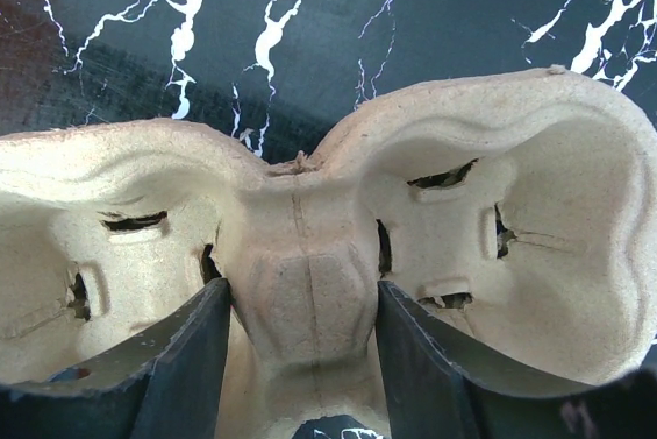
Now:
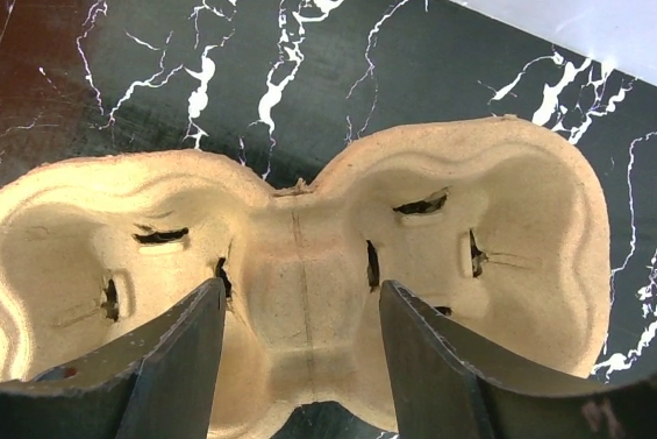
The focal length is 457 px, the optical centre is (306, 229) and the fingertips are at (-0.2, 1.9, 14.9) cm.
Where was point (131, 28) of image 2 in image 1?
out of view
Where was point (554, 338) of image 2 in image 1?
[595, 330]
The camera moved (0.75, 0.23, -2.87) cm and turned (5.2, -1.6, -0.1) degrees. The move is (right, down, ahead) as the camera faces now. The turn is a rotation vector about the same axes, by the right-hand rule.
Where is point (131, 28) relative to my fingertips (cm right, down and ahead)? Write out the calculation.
Match in image 1: out of view, so can't triangulate
Estimated depth ≈ 21.3 cm
Right of the camera = (x - centre x) × depth / focal length = (131 - 306) × 21.3 / 457 = -8.2 cm
Down from the camera = (y - centre y) × depth / focal length = (28 - 229) × 21.3 / 457 = -9.4 cm
Offset = (right, down, depth) - fingertips = (-8.2, -9.4, 21.3) - (-0.2, 1.9, 14.9) = (-8.0, -11.3, 6.4) cm
Between the fingers? no
